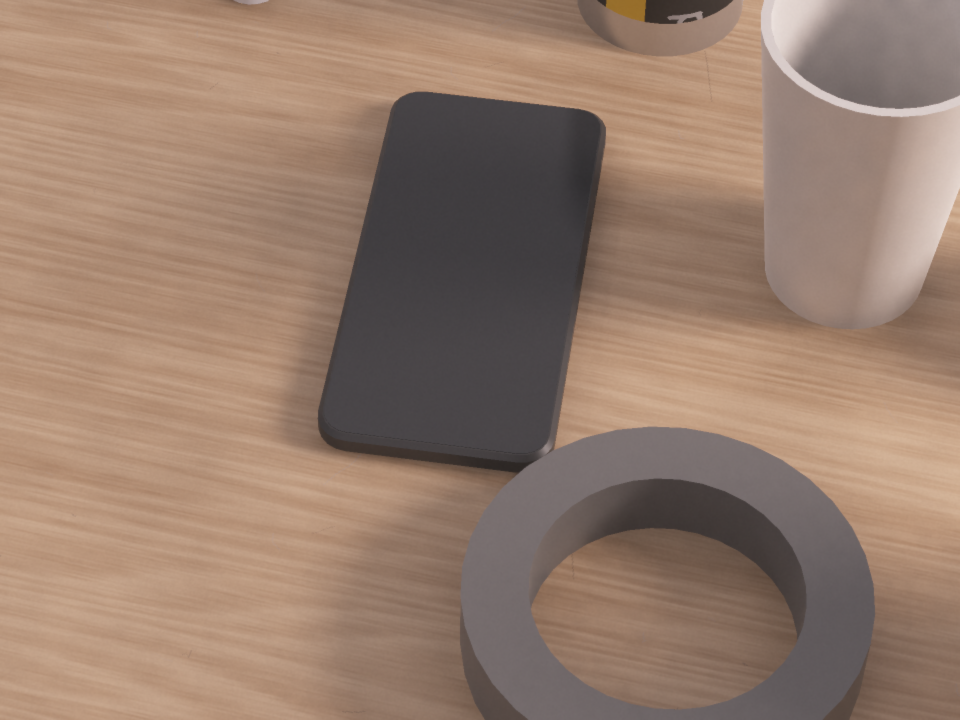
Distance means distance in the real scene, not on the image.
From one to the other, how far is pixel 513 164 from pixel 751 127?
0.272 feet

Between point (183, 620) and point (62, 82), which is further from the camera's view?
point (62, 82)

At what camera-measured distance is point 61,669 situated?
2.394 feet

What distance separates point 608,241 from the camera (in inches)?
32.76

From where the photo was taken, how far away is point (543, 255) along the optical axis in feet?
2.681

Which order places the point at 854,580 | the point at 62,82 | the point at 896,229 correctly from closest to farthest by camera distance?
1. the point at 854,580
2. the point at 896,229
3. the point at 62,82

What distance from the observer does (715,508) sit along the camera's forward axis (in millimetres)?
748

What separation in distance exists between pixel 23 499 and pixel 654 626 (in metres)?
0.187

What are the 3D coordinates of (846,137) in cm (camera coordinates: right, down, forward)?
(10.2, -6.2, 73.5)

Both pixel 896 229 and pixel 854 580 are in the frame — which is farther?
pixel 896 229

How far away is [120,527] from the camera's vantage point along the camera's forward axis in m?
0.760

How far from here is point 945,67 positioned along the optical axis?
781mm

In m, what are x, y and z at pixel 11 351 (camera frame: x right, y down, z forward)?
(-0.143, -0.003, 0.802)

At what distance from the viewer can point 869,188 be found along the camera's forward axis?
75.1 cm

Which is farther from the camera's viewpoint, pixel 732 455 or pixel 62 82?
pixel 62 82

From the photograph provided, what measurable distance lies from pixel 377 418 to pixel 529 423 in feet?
0.147

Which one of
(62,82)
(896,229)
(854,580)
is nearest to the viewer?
(854,580)

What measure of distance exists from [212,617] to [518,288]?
14.5 centimetres

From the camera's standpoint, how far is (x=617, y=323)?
2.660 feet

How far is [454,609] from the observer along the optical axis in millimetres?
743

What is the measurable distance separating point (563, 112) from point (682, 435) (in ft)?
0.488

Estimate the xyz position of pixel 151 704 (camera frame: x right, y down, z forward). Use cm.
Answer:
(-9.0, 9.5, 72.3)

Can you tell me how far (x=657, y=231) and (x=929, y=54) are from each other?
0.106m
